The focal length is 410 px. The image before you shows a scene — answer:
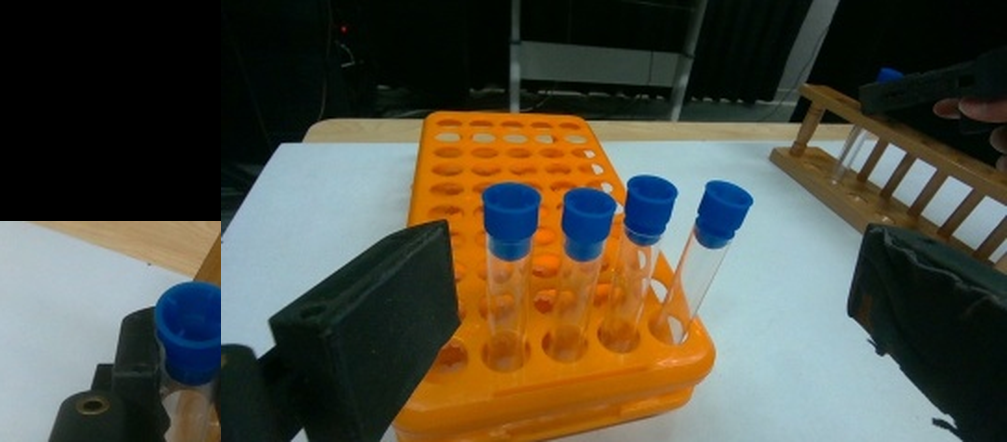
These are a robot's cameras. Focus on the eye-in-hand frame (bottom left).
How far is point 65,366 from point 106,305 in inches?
1.84

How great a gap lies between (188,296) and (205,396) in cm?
2.4

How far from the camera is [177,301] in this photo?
0.07 meters

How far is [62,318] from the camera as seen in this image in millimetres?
241

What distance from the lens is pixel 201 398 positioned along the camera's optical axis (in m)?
0.08

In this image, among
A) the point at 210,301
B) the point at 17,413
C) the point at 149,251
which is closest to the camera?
the point at 210,301

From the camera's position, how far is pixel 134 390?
0.07 meters

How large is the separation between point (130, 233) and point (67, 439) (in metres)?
0.27

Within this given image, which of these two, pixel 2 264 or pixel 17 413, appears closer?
pixel 17 413

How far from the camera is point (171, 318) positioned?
72 mm

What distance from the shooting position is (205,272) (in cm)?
13.7

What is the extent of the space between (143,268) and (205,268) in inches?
4.82

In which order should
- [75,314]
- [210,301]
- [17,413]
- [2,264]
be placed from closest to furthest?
[210,301], [17,413], [75,314], [2,264]

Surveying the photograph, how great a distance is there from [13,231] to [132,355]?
0.794ft

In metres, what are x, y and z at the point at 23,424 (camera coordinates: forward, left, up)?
(0.203, 0.042, -0.045)

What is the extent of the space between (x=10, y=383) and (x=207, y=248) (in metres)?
0.17

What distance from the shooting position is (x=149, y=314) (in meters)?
0.09

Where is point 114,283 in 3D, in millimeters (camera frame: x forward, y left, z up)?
(254, -3, 30)

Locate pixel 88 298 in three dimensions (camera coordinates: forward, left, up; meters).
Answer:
(0.249, 0.013, 0.021)

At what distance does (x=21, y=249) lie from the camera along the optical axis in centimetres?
28.1

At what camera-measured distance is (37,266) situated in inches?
10.61
